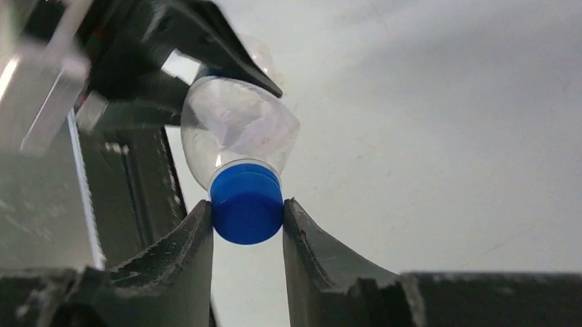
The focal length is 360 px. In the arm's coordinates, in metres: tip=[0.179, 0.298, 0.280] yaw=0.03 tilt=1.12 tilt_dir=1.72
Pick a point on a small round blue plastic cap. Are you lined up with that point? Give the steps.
Small round blue plastic cap: pixel (246, 189)
Going straight down, the gripper lands at: (248, 205)
Gap right in the picture ~ 0.005 m
Gap up in the picture ~ 0.004 m
Picture right, in the arm's axes = (cos(yaw), sin(yaw)) = (cos(0.03), sin(0.03)) = (1.000, 0.030)
Picture up, in the arm's axes = (-sin(yaw), cos(yaw)) = (-0.030, 1.000)
Move = gap right * picture right + gap up * picture up = 0.005 * (1.000, 0.030) + 0.004 * (-0.030, 1.000) = (0.005, 0.004) m
Target = tip + move = (0.179, 0.298) + (0.005, 0.004) = (0.184, 0.302) m
Distance to move = sqrt(0.005**2 + 0.004**2) = 0.006 m
Lined up (within 0.02 m)? 0.006 < 0.02, so yes
